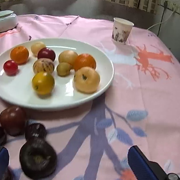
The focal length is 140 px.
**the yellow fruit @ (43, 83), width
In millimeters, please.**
About 36 mm, judging by the image.

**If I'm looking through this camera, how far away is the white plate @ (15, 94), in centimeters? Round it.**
Depth: 24 cm.

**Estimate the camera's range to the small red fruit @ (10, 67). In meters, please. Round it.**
0.27 m from the camera.

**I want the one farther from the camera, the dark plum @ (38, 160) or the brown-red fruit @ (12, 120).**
That would be the brown-red fruit.

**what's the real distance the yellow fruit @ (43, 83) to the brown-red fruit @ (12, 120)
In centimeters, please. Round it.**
Around 8 cm, point to point.

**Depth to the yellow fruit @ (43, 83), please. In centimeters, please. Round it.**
Roughly 22 cm.

